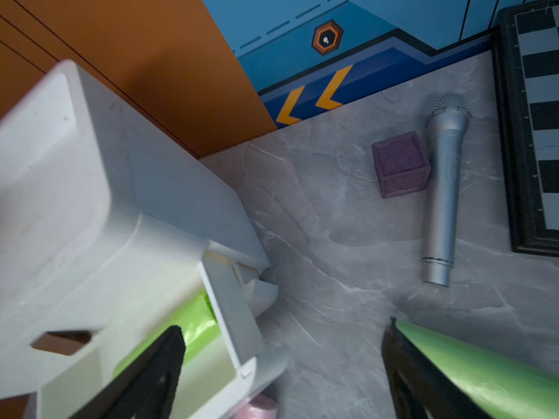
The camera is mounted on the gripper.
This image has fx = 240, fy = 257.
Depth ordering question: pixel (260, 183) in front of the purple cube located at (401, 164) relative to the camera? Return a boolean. false
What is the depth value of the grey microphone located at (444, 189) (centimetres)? approx. 27.7 centimetres
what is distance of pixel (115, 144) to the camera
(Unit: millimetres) approx. 202 millimetres
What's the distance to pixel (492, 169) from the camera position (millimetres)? approx. 294 millimetres
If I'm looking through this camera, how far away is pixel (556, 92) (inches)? approx. 10.3 inches
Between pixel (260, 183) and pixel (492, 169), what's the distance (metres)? approx. 0.336 metres
